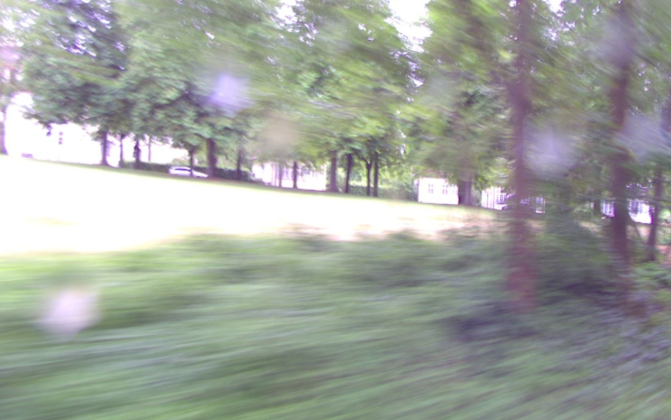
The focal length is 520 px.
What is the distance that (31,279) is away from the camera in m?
4.70

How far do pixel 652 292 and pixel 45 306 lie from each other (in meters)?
9.23

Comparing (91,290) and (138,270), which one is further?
(138,270)

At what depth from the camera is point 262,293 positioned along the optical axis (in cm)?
489

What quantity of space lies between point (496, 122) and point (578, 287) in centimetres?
2594

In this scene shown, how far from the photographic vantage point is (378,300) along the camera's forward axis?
593 centimetres

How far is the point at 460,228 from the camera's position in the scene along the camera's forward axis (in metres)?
9.38

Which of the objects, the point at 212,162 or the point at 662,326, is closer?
the point at 662,326

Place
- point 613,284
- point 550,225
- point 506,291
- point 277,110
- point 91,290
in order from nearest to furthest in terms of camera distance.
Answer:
point 91,290 → point 506,291 → point 550,225 → point 613,284 → point 277,110

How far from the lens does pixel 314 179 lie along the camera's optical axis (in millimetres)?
68843

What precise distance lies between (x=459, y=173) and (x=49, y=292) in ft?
34.6

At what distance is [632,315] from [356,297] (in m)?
4.36

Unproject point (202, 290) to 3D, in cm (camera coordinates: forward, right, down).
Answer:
(474, -120, 70)

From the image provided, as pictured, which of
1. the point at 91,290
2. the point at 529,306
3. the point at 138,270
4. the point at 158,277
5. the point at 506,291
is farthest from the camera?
the point at 529,306

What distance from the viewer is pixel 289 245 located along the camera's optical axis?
6.92 metres

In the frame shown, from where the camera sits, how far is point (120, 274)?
513 cm

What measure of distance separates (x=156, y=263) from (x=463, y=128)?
7191 millimetres

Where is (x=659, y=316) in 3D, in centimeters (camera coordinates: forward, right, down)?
(791, 495, 156)

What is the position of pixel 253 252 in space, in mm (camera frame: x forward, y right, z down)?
(6004, -939, 462)

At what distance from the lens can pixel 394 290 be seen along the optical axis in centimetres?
637

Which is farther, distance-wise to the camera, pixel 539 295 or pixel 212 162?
pixel 212 162

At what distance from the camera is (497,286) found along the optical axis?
6.28 metres

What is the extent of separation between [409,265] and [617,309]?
316cm
